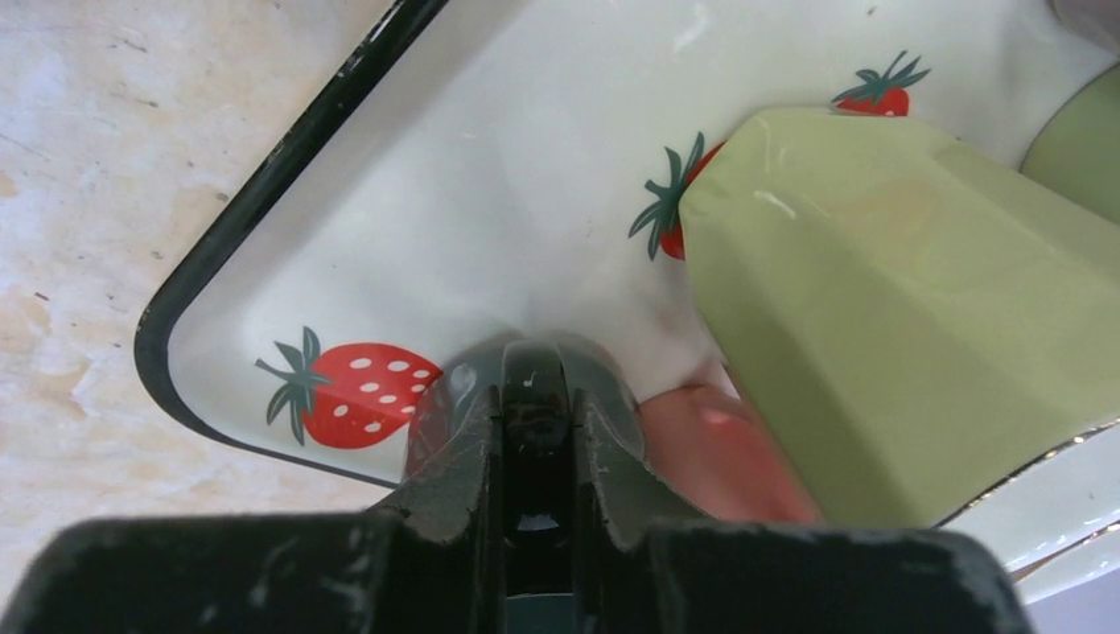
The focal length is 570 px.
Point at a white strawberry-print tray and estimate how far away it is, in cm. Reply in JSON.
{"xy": [425, 230], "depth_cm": 15.8}
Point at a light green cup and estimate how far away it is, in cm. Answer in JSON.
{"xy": [904, 276], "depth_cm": 10.2}
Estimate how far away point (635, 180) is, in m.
0.166
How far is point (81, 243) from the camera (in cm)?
13.8
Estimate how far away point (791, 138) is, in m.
0.140
